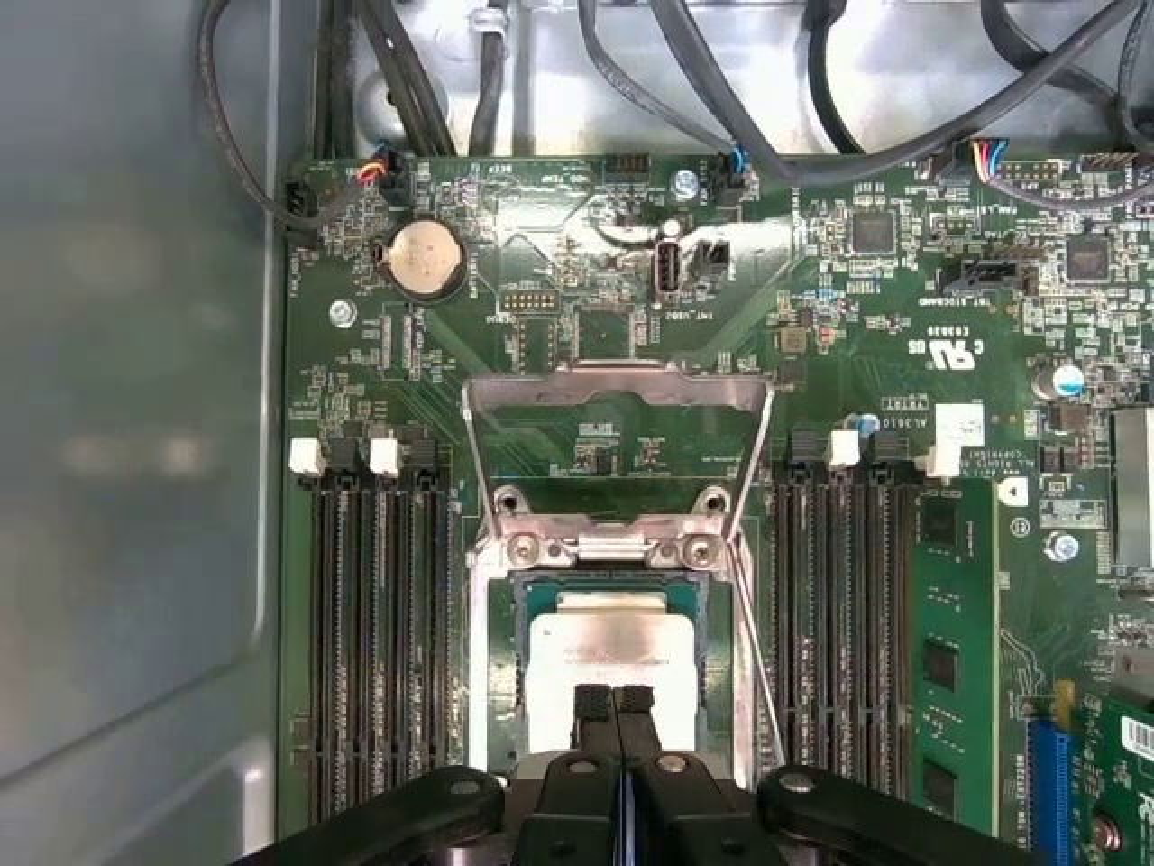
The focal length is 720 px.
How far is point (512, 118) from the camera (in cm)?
21.4
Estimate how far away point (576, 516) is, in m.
0.190
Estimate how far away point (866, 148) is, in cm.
20.9
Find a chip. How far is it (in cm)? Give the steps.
Location: (1088, 251)
Opposite edges: (1088, 235), (1088, 280)
Size in pixels = 280 - 235 = 45 px
Physical size: about 1.2 cm
Depth = focal length * physical size / size in pixels = 720 * 1.2 / 45 = 19.2 cm
